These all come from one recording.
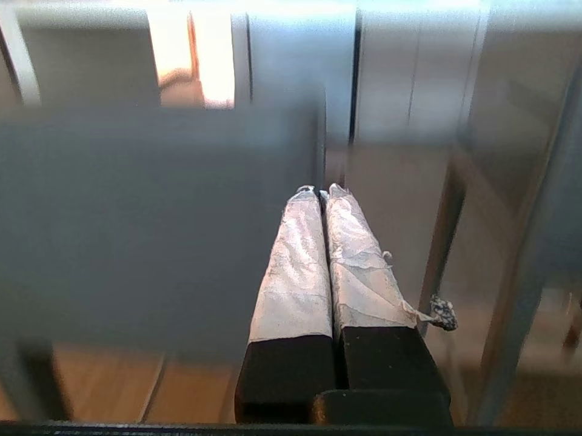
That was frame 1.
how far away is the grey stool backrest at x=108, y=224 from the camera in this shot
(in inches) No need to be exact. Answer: 11 in
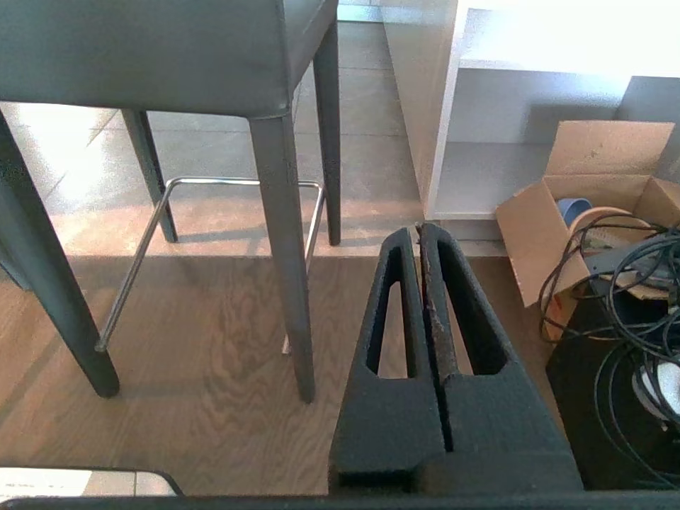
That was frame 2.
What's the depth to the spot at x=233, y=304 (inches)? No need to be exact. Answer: 37 in
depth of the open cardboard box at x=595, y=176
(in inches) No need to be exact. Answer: 35 in
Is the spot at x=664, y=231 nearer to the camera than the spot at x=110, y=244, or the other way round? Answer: The spot at x=664, y=231
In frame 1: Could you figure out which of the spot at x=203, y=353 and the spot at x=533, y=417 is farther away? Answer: The spot at x=533, y=417
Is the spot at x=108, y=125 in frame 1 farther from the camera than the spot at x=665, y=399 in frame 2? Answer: No
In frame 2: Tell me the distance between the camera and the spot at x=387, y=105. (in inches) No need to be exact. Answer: 63 in
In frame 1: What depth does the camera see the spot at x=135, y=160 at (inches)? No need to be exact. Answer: 10 in
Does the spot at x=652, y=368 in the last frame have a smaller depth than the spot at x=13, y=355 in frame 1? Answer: No
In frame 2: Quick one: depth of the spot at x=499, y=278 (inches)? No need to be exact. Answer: 39 in
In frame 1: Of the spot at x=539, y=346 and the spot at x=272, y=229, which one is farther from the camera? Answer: The spot at x=539, y=346
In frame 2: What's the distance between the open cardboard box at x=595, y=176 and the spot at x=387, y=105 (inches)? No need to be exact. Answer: 35 in
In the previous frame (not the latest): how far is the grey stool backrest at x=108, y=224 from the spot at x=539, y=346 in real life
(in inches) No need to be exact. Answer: 45 in
